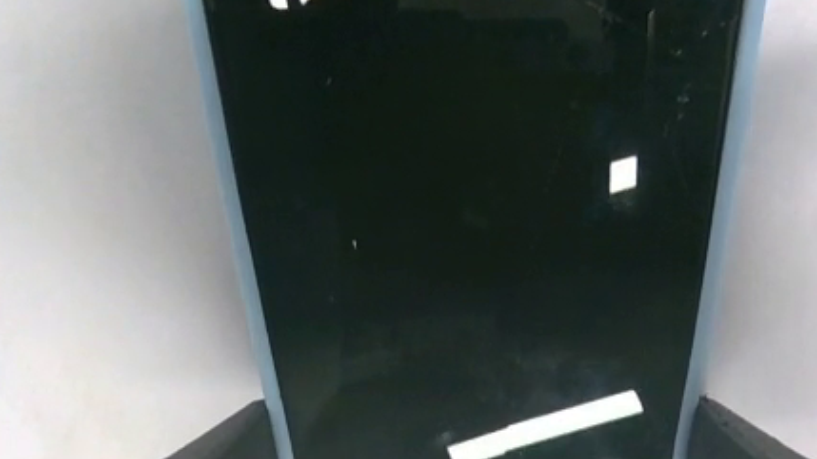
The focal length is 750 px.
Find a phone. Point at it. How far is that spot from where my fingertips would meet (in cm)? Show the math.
Where the fingertips would meet: pixel (484, 416), depth: about 14.9 cm
Phone: pixel (478, 69), depth: about 10.6 cm
Forward = object depth - fingertip depth = 10.6 - 14.9 = -4.3 cm
Right of the fingertips: about 0.0 cm
Down from the fingertips: about -5.4 cm
Straight-line distance = sqrt(forward^2 + right^2 + down^2) = sqrt((-4.3)^2 + 0.0^2 + (-5.4)^2) = 6.9 cm
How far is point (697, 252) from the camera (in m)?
0.121
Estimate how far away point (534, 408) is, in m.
0.135
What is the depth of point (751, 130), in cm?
12.4
